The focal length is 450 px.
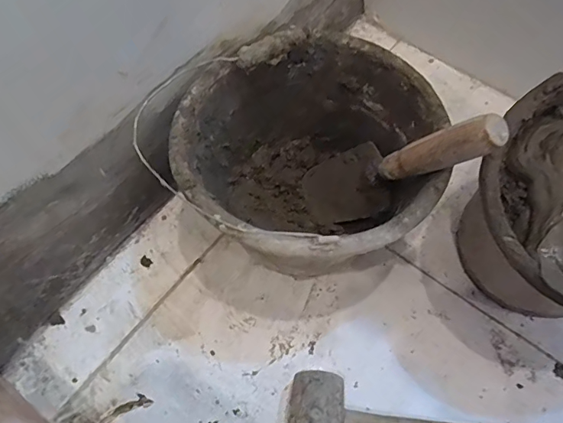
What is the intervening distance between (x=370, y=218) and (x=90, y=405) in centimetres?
41.1

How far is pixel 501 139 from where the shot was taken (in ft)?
1.282

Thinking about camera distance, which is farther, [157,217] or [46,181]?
[157,217]

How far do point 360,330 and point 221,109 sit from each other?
1.059 feet

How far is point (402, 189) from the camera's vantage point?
0.530 m

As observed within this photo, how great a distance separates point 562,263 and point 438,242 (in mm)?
225

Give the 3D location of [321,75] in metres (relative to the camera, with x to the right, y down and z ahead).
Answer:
(0.049, -0.166, 0.567)

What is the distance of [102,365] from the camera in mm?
551

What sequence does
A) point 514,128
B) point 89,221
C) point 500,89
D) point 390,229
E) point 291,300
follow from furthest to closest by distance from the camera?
point 500,89, point 291,300, point 89,221, point 514,128, point 390,229

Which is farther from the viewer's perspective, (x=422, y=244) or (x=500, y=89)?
(x=500, y=89)

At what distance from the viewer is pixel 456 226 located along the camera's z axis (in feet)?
2.073

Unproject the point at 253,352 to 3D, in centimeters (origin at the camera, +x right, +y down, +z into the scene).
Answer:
(-3.4, 17.7, 55.8)

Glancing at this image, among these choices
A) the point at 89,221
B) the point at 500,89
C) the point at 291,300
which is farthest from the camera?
the point at 500,89

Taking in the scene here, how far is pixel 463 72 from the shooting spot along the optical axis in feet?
2.513

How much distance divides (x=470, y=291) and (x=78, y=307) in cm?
51.6

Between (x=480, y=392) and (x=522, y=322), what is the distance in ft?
0.356

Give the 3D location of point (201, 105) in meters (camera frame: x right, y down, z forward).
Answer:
(-0.088, -0.115, 0.502)

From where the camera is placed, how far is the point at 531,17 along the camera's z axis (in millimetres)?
595

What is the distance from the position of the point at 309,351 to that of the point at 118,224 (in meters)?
0.291

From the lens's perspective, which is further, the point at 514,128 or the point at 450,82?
the point at 450,82

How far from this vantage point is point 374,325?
57.5cm

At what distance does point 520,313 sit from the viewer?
57.8 cm

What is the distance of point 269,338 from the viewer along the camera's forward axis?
1.857 feet
